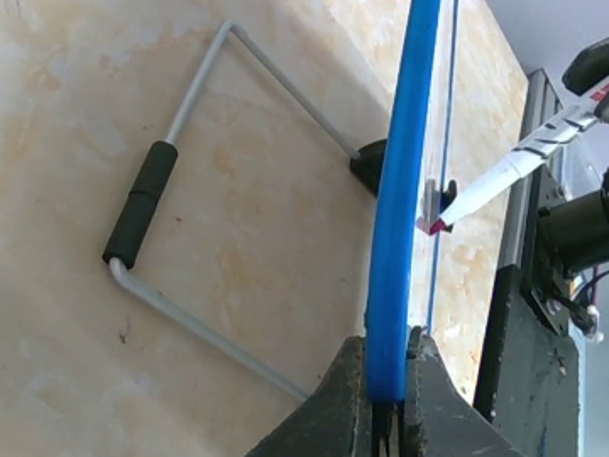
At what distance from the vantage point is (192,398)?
0.759 ft

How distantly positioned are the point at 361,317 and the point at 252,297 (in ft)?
0.240

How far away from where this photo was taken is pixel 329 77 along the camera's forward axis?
38.5 centimetres

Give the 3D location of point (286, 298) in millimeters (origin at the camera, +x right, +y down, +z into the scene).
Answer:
(-7, 31, 288)

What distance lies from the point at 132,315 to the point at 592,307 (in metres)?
0.481

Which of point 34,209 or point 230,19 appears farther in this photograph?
point 230,19

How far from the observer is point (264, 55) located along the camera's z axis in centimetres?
33.7

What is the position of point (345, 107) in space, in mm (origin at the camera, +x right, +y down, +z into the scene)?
(25, -70, 387)

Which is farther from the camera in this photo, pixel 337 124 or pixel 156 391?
pixel 337 124

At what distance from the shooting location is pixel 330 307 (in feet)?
1.018

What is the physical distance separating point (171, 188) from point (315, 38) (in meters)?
0.169

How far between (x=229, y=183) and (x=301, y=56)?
115 mm

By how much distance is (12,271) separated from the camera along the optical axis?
200 millimetres

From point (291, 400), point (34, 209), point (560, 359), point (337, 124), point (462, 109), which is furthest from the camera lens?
point (462, 109)

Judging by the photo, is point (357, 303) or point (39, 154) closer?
point (39, 154)

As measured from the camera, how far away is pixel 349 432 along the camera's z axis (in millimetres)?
88

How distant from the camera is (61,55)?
0.796ft

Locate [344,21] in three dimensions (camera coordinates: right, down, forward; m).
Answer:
(0.026, -0.130, 0.423)

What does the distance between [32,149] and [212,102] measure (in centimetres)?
9.4

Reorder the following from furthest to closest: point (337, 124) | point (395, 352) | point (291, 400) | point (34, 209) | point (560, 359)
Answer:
point (560, 359)
point (337, 124)
point (291, 400)
point (34, 209)
point (395, 352)

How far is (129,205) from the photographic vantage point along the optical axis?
23.7 cm

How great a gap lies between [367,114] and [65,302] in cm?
24.3

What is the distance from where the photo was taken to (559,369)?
498 mm
